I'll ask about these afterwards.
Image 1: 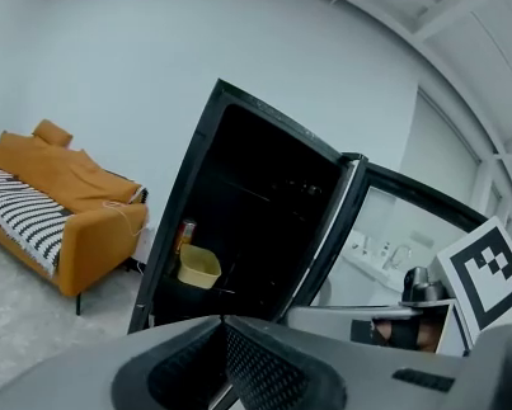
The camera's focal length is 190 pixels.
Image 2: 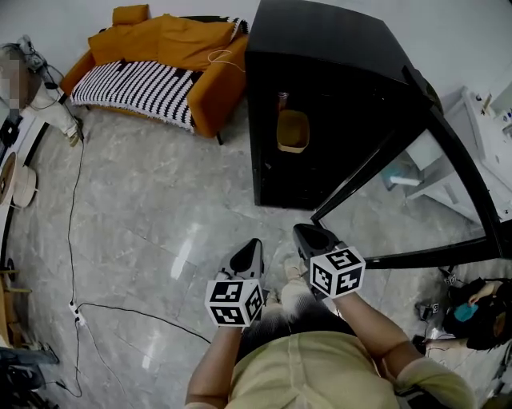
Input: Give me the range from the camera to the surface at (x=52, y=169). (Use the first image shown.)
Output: Approximately 823mm
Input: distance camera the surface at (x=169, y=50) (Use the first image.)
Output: Approximately 1044mm
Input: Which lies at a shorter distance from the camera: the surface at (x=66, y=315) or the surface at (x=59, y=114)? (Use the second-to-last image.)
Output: The surface at (x=66, y=315)
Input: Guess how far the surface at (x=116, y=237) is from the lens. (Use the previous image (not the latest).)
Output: Approximately 813mm
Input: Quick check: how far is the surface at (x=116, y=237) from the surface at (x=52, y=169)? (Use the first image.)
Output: Approximately 725mm
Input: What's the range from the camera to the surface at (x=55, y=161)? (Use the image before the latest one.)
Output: Approximately 832mm
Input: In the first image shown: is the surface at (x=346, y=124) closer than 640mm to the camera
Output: No
